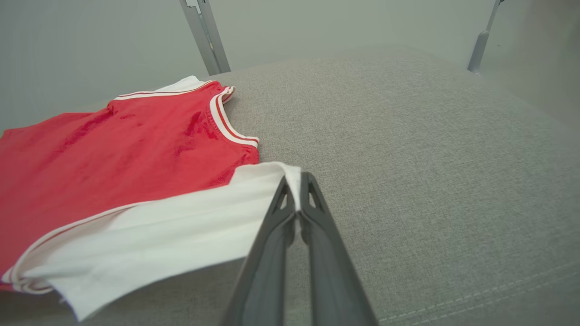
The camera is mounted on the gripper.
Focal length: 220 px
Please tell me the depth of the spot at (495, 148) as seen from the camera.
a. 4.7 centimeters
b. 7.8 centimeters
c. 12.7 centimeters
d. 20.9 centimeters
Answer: d. 20.9 centimeters
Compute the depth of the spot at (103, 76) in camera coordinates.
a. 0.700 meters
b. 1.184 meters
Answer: a. 0.700 meters
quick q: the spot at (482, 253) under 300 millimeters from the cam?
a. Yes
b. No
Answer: a. Yes
